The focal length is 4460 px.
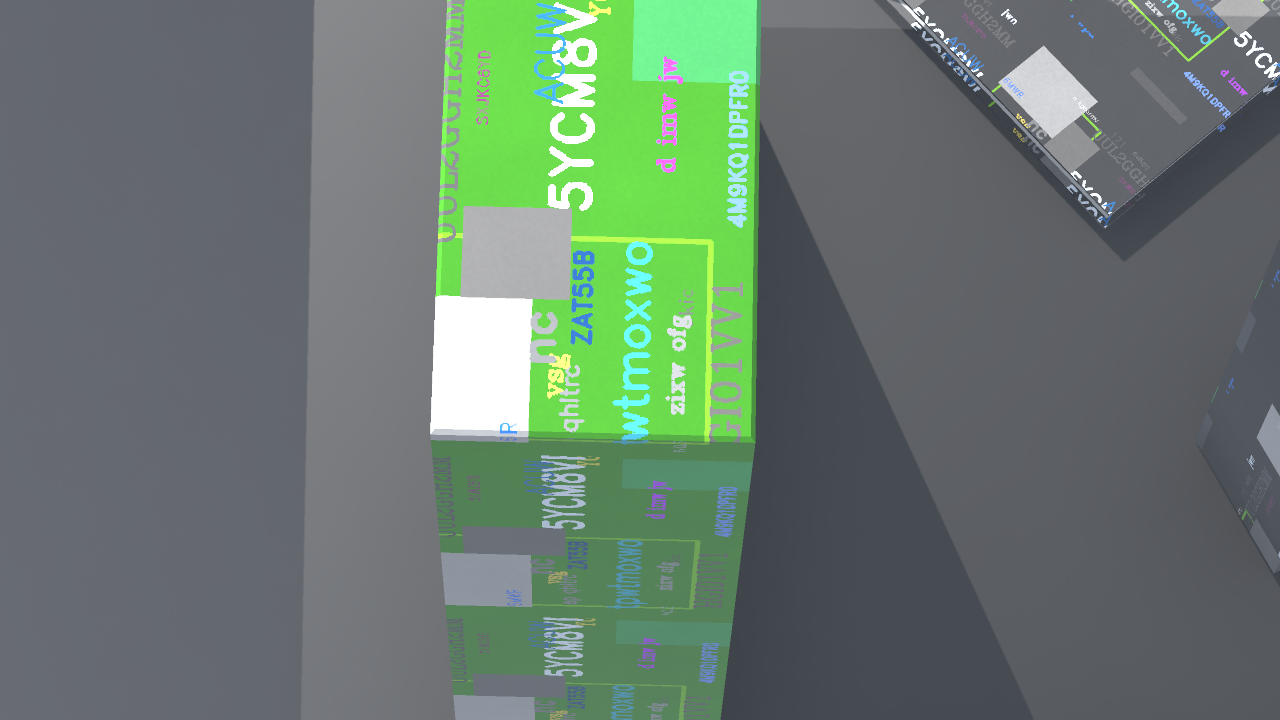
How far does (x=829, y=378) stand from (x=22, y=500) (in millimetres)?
194

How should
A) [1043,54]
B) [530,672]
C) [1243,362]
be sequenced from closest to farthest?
[530,672] < [1243,362] < [1043,54]

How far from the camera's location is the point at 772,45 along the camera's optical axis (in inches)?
43.20

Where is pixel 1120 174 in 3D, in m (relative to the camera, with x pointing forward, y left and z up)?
(1.076, -0.116, 0.045)

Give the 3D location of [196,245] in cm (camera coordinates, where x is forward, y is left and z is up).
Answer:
(107.7, 10.7, 2.8)

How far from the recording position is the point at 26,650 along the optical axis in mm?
1042

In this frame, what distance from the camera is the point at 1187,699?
1.04 m

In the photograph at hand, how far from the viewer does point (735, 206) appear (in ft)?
2.53

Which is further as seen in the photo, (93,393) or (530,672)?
(93,393)

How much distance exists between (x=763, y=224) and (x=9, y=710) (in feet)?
0.70

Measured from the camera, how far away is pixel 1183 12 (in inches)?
42.95

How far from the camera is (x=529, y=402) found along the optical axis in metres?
0.76

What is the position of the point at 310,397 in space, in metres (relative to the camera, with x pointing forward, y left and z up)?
(1.065, 0.079, -0.009)

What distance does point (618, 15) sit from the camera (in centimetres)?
78.4

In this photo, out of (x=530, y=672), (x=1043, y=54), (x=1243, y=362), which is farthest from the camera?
(x=1043, y=54)

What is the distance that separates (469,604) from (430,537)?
0.658 feet

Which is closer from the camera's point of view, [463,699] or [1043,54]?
[463,699]

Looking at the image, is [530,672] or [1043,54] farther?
[1043,54]

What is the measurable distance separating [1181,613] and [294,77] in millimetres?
252

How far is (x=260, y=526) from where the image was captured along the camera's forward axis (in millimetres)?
1054

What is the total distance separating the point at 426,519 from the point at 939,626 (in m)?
0.12

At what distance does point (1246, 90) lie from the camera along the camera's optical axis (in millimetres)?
1084

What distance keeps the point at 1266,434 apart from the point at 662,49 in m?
0.28
